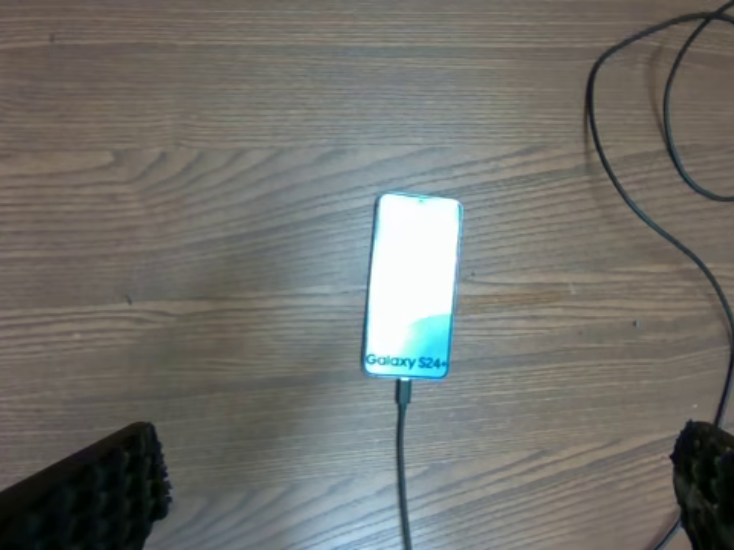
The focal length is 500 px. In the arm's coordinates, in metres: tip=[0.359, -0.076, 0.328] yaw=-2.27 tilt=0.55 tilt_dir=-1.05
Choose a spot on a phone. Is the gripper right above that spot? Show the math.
Phone: pixel (413, 268)
Spot straight below the gripper: (319, 335)
Offset right in the picture ~ 0.079 m
Offset up in the picture ~ 0.058 m
Picture right, in the arm's axes = (cos(yaw), sin(yaw)) = (cos(-2.27), sin(-2.27)) = (-0.644, -0.765)
Picture up, in the arm's axes = (-sin(yaw), cos(yaw)) = (0.765, -0.644)
Move = offset right * picture right + offset up * picture up = 0.079 * (-0.644, -0.765) + 0.058 * (0.765, -0.644) = (-0.007, -0.098) m
New position = tip + move = (0.359, -0.076) + (-0.007, -0.098) = (0.352, -0.174) m
Distance to move = sqrt((-0.007)**2 + (-0.098)**2) = 0.098 m
Lined up (within 0.02 m)? 0.098 >= 0.02, so no
